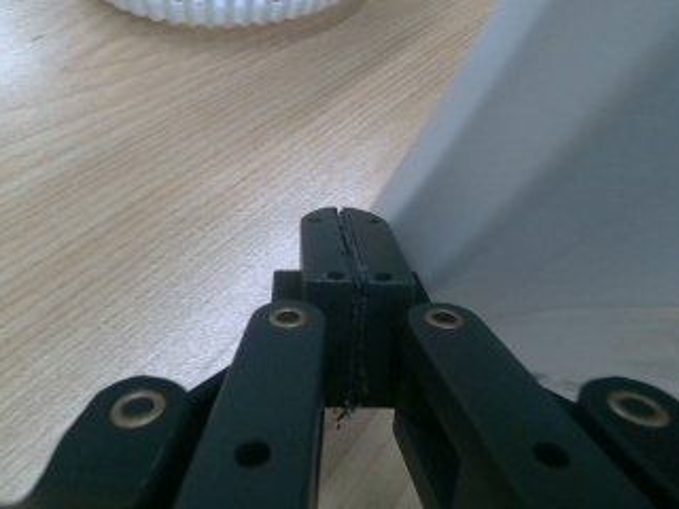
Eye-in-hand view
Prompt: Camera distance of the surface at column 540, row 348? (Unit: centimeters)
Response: 13

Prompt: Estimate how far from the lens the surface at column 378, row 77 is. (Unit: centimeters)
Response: 17

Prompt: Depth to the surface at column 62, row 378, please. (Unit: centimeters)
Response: 10

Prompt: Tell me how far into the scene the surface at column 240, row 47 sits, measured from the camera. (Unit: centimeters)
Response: 16

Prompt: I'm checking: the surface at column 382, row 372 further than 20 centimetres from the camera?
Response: no

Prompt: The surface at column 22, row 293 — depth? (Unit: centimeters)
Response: 11

